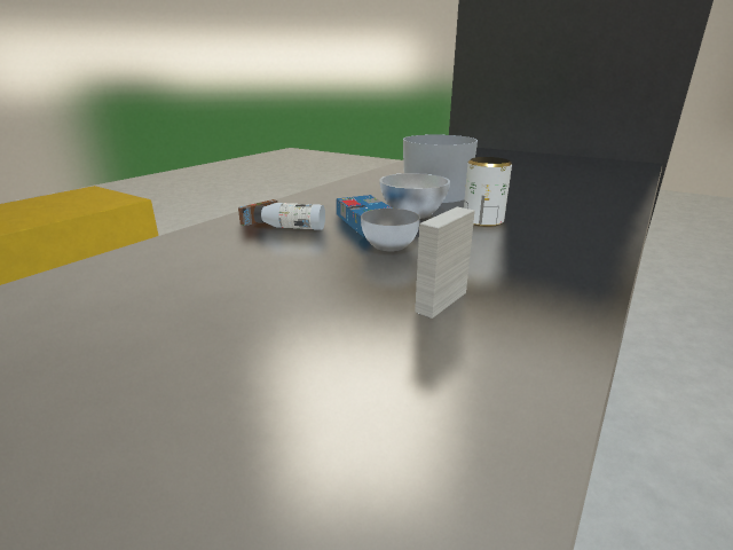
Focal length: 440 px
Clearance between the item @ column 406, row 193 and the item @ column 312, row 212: 12 cm
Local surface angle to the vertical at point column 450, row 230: 0°
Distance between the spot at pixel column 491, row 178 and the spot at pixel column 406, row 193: 15 cm
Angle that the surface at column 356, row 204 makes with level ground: 1°
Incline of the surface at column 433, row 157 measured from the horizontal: 87°
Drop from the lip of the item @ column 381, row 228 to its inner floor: 5 cm
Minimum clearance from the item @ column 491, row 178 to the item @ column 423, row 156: 9 cm
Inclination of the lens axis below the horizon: 25°
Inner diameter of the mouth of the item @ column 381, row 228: 9 cm
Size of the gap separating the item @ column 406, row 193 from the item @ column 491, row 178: 3 cm
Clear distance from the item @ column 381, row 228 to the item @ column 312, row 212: 9 cm
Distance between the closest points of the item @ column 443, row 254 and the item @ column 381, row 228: 12 cm
